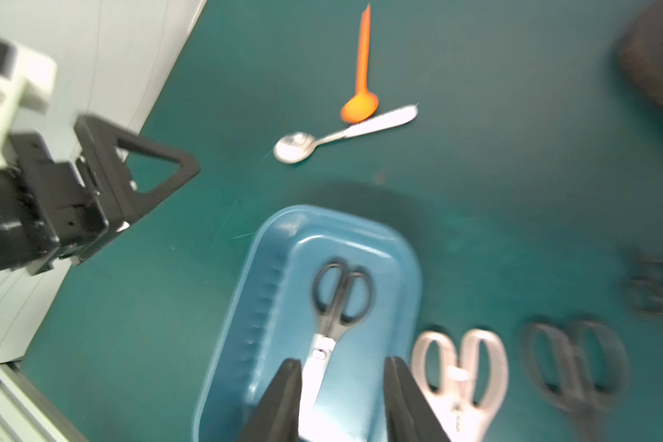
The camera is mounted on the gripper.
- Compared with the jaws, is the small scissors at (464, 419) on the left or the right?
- Right
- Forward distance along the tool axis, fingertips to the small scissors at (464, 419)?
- 93 mm
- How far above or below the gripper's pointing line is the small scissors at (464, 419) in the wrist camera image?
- Down: 178 mm
